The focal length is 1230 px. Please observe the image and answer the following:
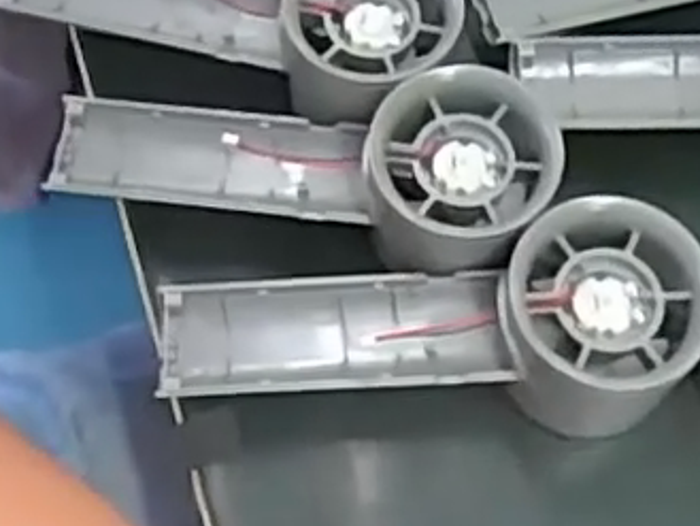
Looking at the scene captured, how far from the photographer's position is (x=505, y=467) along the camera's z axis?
40.2 centimetres

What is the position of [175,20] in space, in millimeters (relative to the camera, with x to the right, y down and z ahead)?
(-60, -83, 416)

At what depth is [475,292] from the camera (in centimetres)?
37.8

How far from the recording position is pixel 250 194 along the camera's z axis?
1.292 feet

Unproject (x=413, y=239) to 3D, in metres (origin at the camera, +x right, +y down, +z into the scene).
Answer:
(0.020, -0.008, 0.381)

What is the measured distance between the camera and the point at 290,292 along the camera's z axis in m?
0.378

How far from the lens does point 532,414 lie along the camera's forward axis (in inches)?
15.11

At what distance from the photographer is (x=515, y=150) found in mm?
376

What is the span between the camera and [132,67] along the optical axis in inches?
16.23

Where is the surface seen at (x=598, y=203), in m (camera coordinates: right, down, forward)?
(0.072, -0.018, 0.361)

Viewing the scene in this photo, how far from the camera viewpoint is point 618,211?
361 millimetres

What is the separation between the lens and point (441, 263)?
379 millimetres
